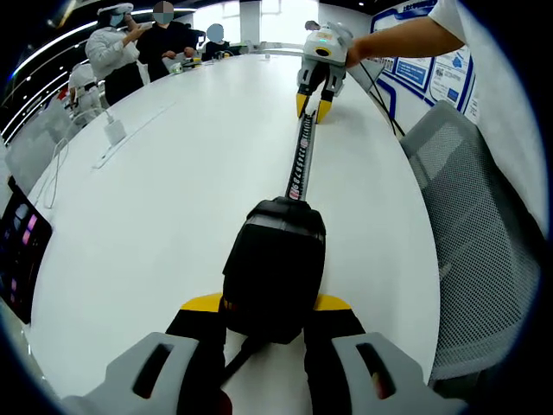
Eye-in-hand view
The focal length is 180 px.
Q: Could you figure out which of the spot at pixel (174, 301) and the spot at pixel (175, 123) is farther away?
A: spot at pixel (175, 123)
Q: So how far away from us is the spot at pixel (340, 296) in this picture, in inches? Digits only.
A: 5
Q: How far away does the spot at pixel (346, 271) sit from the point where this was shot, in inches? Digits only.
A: 6
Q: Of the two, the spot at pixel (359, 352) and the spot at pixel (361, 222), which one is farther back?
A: spot at pixel (361, 222)
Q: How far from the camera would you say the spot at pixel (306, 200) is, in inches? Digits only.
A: 8
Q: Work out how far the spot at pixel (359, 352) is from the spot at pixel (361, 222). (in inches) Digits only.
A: 6
